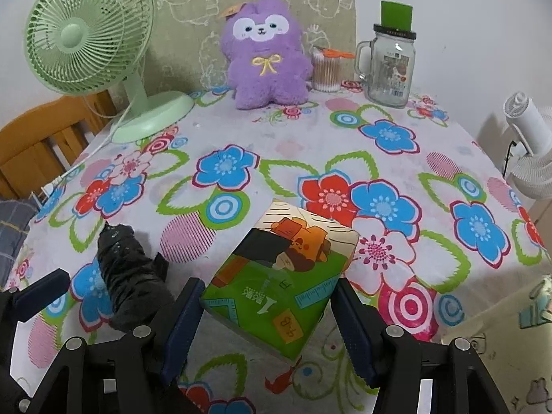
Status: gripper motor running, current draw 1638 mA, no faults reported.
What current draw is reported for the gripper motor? The reported current draw of the gripper motor is 1638 mA.
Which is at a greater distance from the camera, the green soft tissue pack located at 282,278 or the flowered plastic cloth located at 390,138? the flowered plastic cloth
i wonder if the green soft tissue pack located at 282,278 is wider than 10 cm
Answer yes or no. no
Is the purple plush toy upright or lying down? Upright.
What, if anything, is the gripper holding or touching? The gripper appears to be holding a green package with a colourful printed design between its two black fingers.
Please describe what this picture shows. A robotic gripper is positioned over a table with a floral covering, on which various household items are arranged, including a green fan, a purple plush toy and a glass jar with a handle.
